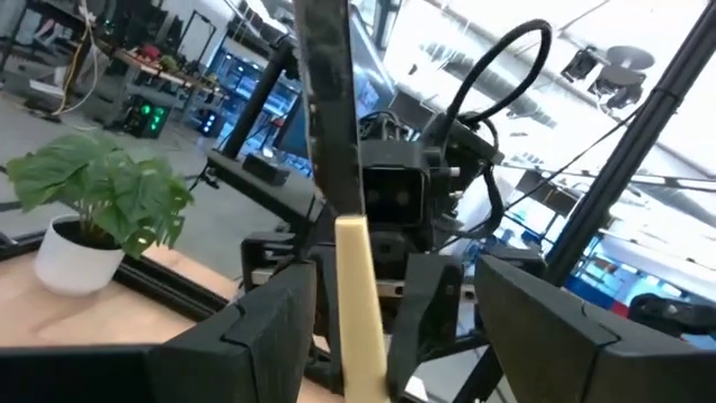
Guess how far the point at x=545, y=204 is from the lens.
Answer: around 438.1 cm
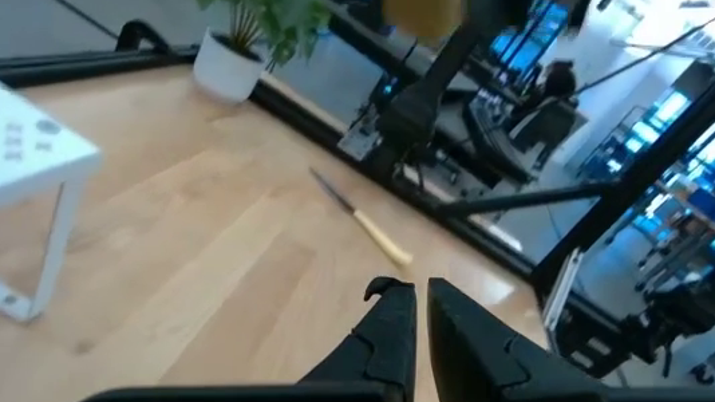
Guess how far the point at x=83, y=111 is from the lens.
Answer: around 48.7 cm
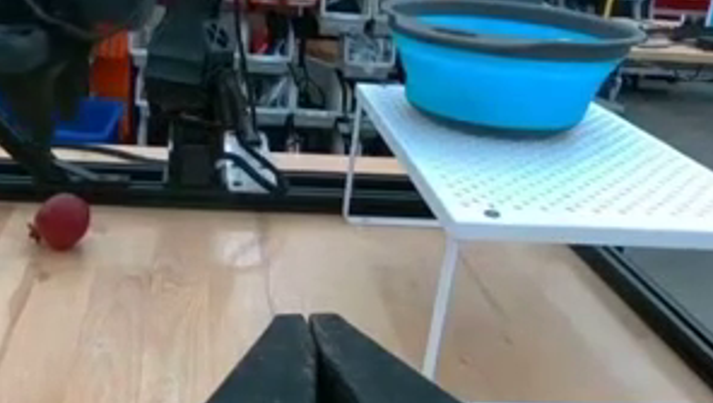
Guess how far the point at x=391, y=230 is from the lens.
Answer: around 77.2 cm
